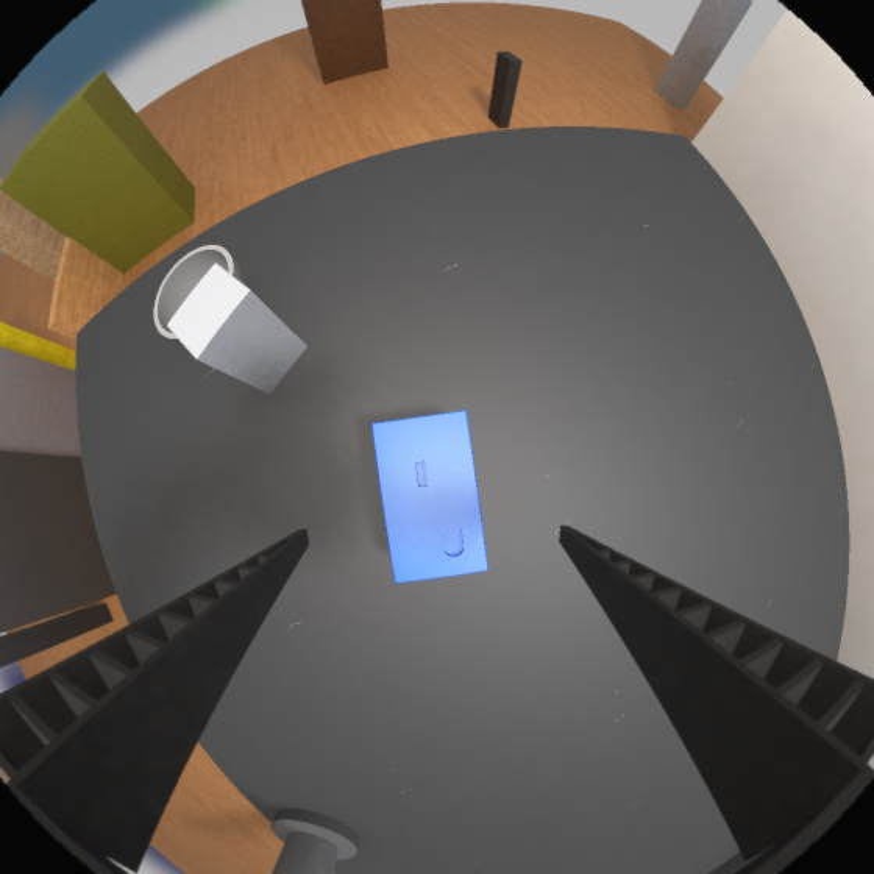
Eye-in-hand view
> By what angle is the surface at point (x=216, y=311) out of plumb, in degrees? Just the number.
90
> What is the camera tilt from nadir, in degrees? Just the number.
5
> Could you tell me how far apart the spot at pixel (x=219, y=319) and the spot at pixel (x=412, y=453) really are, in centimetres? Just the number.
11.0
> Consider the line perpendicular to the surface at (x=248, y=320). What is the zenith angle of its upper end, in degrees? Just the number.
90
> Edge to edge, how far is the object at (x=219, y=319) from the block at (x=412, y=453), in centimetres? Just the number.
7.6
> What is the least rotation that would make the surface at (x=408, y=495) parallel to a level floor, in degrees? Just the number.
0
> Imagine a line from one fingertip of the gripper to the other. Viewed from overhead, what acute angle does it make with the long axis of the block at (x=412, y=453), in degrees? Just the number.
83
